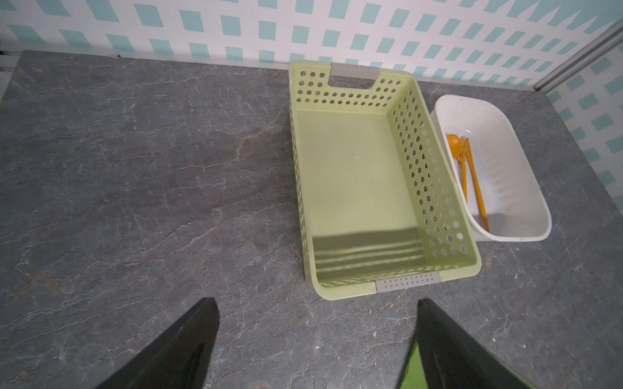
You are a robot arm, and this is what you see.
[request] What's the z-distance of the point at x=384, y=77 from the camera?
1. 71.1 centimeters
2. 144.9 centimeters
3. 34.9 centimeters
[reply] 3
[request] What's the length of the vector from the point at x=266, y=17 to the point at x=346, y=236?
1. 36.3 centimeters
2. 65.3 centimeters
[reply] 1
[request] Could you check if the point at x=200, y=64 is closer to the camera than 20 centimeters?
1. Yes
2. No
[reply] 2
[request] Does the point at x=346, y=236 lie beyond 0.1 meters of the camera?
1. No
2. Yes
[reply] 2
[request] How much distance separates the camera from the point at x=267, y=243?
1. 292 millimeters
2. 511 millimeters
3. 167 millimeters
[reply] 1
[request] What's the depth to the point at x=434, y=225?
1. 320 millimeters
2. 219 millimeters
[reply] 1
